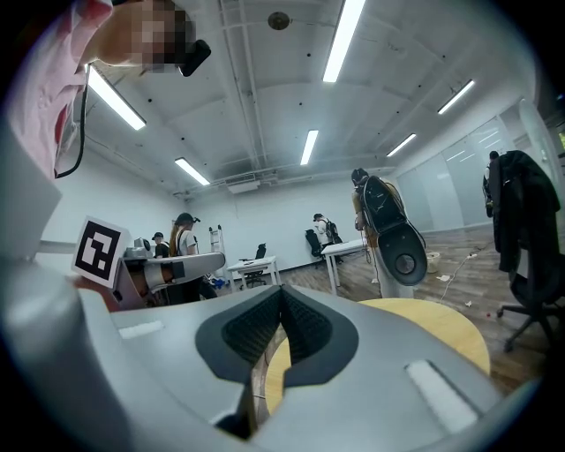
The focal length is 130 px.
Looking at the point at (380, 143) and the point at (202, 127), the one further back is the point at (380, 143).
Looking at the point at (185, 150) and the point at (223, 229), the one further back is the point at (223, 229).
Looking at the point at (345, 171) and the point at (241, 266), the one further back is the point at (345, 171).
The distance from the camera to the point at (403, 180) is 12.3 feet.
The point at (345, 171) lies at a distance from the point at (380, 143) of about 6.1 feet.
